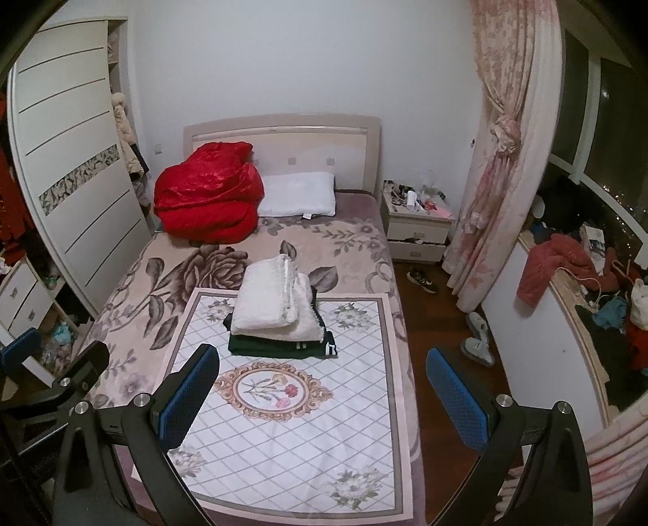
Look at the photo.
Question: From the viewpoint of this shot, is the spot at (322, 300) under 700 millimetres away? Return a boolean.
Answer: False

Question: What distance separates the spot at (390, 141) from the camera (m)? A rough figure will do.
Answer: Approx. 1.93 metres.

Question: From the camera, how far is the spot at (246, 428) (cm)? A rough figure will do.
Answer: Approx. 71 centimetres.

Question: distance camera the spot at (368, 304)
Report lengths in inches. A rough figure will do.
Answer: Approx. 45 inches.

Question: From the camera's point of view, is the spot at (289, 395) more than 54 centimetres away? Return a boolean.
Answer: True

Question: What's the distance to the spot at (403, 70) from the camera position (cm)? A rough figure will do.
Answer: Approx. 146 centimetres.

